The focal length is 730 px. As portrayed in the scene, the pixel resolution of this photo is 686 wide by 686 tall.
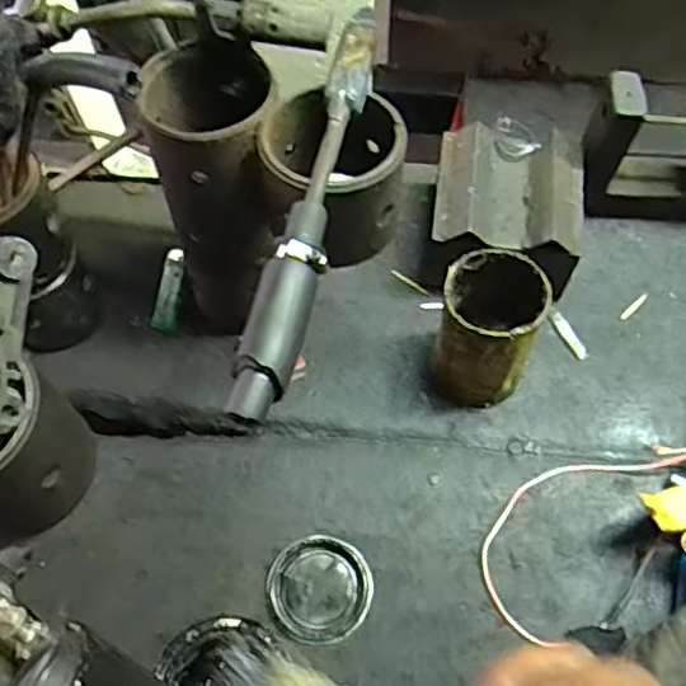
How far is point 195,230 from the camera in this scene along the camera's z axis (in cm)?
53.3

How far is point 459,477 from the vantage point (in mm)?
577

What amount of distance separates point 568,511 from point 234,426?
27.5cm

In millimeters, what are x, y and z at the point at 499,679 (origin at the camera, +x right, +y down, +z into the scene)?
(50, 106, 232)

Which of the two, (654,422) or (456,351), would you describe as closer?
(456,351)

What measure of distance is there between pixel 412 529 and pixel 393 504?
2.4 cm

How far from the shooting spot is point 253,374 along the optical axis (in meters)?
0.354

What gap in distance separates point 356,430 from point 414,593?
5.33 inches

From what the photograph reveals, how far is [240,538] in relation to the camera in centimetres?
56.8

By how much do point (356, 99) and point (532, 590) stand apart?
1.202ft

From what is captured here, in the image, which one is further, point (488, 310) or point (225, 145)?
point (488, 310)

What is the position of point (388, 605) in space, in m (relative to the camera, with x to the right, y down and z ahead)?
(0.033, 0.192, 0.537)

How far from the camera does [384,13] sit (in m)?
1.036

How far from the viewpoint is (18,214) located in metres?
0.494

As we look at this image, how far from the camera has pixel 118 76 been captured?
1.218 ft

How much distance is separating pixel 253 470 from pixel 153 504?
0.272 feet

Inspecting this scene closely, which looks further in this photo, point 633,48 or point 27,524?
point 633,48

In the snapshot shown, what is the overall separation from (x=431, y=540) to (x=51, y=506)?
0.935 ft

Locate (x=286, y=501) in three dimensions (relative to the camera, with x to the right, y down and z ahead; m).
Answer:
(-0.044, 0.124, 0.576)

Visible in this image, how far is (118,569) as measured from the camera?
0.560 m

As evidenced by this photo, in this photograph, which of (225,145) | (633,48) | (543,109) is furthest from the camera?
(633,48)

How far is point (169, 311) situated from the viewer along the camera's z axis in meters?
0.640

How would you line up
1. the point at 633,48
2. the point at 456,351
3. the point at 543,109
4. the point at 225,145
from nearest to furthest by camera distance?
the point at 225,145, the point at 456,351, the point at 543,109, the point at 633,48
